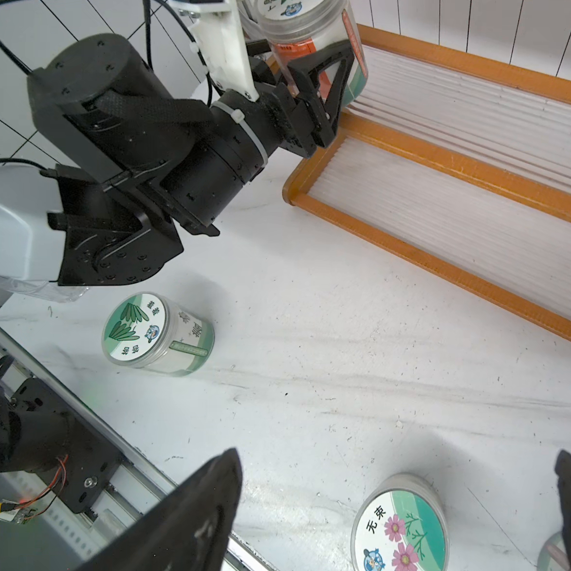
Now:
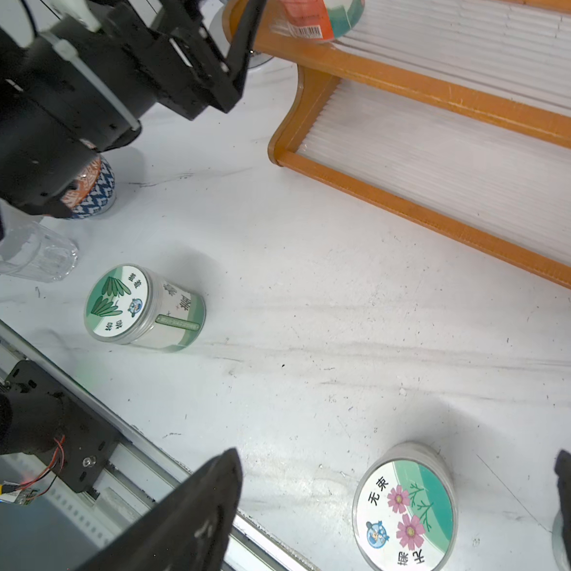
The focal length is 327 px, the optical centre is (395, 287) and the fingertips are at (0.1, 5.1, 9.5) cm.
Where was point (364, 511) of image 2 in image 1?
[362, 539]
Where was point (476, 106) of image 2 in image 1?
[474, 174]
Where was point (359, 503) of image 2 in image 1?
[357, 531]
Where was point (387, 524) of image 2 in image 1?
[383, 551]
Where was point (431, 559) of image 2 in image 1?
out of view
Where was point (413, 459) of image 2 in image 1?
[409, 489]
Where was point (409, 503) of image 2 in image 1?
[405, 532]
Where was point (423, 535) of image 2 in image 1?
[417, 564]
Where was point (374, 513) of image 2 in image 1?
[371, 540]
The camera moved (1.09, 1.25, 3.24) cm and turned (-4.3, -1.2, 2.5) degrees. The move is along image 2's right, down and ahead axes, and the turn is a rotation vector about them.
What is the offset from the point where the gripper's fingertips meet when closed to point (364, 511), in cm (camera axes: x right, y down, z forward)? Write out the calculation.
Same point in image 1: (362, 539)
Lens distortion: small
Corrected for the turn = (362, 539) rotated by (4.3, 1.2, -2.5) degrees = (380, 503)
Shift in x = 380 − 364 = 16 px
Pixels from centre = 380 − 395 = -15 px
Depth = (focal length × move right − pixels from centre × move ahead) ÷ shift = (327 × 1.09 − (-15) × 3.24) ÷ 16 = (356.43 − (-48.6)) ÷ 16 = 405.03 ÷ 16 = 25.3 cm
Right of the camera ≈ -2.4 cm
Down from the camera ≈ 16.2 cm
Offset = (right, down, depth) − fingertips = (-2.4, 16.2, 25.3) − (0.1, 5.1, 9.5) = (-2.5, 11.1, 15.8) cm
Between the fingers? no
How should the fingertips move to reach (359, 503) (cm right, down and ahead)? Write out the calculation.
Same point in image 1: (357, 531)
Lens distortion: small
Corrected for the turn = (357, 531) rotated by (4.3, 1.2, -2.5) degrees = (375, 496)
Shift in x = 375 − 359 = 16 px
Pixels from centre = 375 − 395 = -20 px
Depth = (focal length × move right − pixels from centre × move ahead) ÷ shift = (327 × 1.09 − (-20) × 3.24) ÷ 16 = (356.43 − (-64.8)) ÷ 16 = 421.23 ÷ 16 = 26.3 cm
Right of the camera ≈ -2.9 cm
Down from the camera ≈ 16.2 cm
Offset = (right, down, depth) − fingertips = (-2.9, 16.2, 26.3) − (0.1, 5.1, 9.5) = (-3.0, 11.1, 16.8) cm
Between the fingers? no
